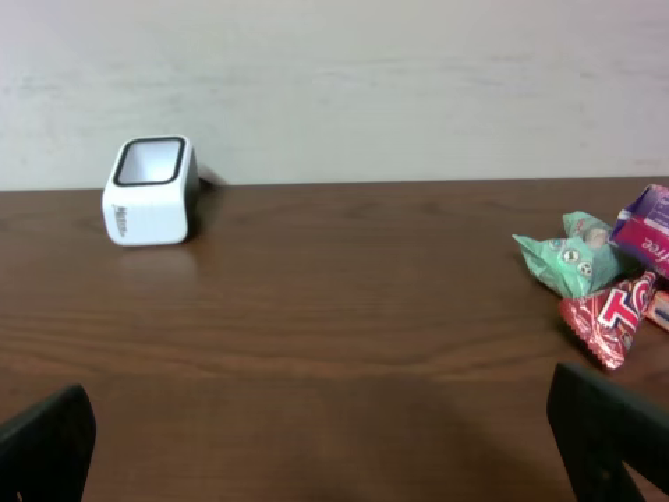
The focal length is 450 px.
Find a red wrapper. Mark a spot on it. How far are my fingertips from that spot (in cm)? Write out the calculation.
Where the fingertips would meet: pixel (307, 415), depth ≈ 9.5 cm
Red wrapper: pixel (601, 314), depth ≈ 31.0 cm
Forward = object depth - fingertip depth = 31.0 - 9.5 = 21.5 cm
Right of the fingertips ≈ 20.3 cm
Down from the fingertips ≈ 1.0 cm
Distance = √(forward² + right² + down²) = √(21.5² + 20.3² + 1.0²) = 29.6 cm
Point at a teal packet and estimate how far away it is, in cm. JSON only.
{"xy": [577, 265], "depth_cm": 36.4}
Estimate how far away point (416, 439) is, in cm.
27.6
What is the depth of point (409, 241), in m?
0.478
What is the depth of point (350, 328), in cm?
36.7
